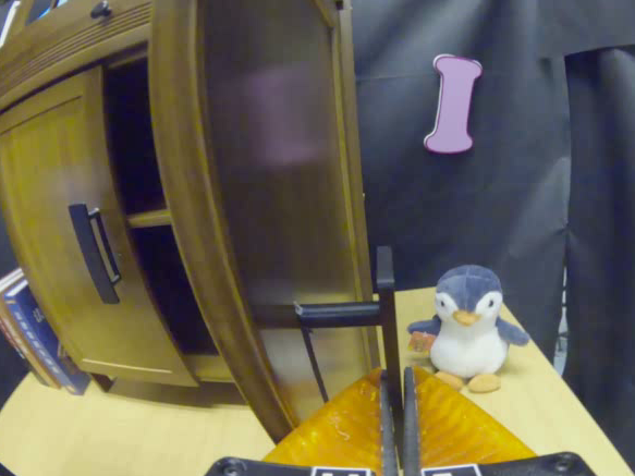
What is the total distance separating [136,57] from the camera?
0.303 metres

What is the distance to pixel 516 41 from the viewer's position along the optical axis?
73.1 centimetres

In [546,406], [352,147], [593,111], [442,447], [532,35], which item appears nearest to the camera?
[442,447]

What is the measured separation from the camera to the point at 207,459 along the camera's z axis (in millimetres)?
430

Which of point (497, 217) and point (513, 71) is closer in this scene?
point (513, 71)

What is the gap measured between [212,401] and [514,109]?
1.092m

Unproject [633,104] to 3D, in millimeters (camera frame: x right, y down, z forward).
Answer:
(562, -290, 398)

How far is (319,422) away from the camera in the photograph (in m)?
0.096

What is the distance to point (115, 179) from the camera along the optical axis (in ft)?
1.162

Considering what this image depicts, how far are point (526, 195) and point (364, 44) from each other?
689 millimetres

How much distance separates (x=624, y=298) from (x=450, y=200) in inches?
22.63

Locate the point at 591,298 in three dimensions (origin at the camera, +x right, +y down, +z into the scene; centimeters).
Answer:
(72.0, 19.4, 70.9)

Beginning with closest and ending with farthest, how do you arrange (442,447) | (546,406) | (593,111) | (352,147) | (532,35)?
(442,447) → (352,147) → (546,406) → (593,111) → (532,35)

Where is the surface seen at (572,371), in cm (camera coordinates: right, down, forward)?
(76.1, 48.8, 79.4)

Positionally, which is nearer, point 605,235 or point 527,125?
point 605,235

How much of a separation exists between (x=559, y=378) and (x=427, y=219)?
0.649 meters

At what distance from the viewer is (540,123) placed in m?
0.803

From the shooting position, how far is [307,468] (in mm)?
64

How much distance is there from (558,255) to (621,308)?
384 mm

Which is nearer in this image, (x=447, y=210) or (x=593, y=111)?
(x=593, y=111)

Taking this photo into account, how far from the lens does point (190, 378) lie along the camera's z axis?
46.8cm

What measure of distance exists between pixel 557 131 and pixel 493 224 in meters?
0.384

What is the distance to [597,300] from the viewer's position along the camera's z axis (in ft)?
2.233
